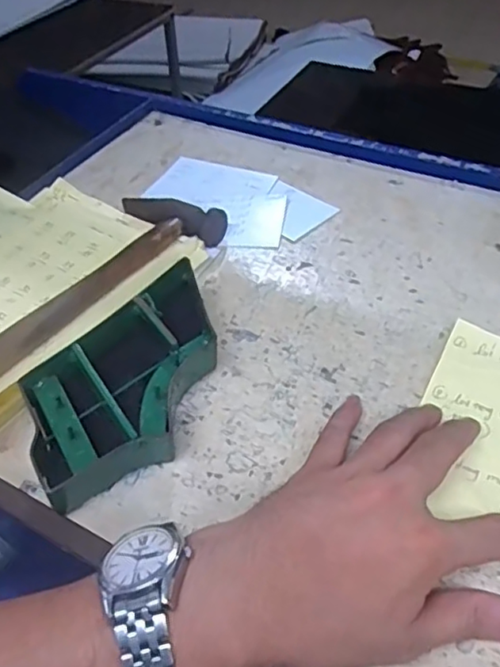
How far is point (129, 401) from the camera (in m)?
0.36
